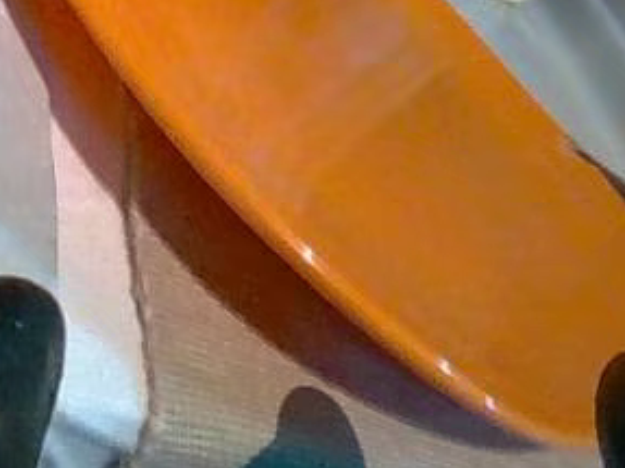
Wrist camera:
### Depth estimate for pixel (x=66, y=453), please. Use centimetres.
In camera coordinates, pixel (x=66, y=453) has a depth of 11.0 centimetres.

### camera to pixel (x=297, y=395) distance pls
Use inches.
The distance between the lens and pixel (x=297, y=395) is 5.4 inches.

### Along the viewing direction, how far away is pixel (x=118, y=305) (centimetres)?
In this image, the depth of pixel (x=118, y=305) is roughly 12.3 centimetres.

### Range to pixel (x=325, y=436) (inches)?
The depth of pixel (x=325, y=436) is 5.4 inches.

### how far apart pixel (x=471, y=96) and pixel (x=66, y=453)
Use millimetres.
The straight-line distance between pixel (x=471, y=96) and pixel (x=66, y=453) is 200 millimetres.

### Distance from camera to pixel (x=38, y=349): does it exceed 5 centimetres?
yep

